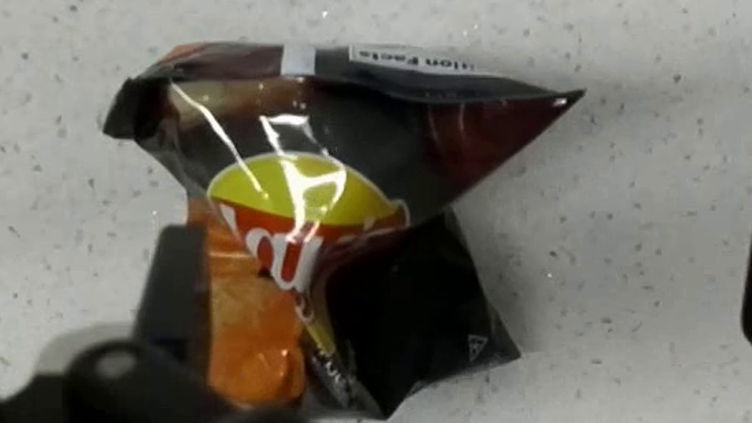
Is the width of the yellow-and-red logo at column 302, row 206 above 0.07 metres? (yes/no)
No

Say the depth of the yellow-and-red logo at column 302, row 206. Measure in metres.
The camera is 0.246 metres from the yellow-and-red logo at column 302, row 206.

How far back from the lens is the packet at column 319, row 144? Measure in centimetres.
Roughly 24.6 centimetres.

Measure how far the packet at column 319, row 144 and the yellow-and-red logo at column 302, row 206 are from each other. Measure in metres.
Best guess: 0.016 metres.

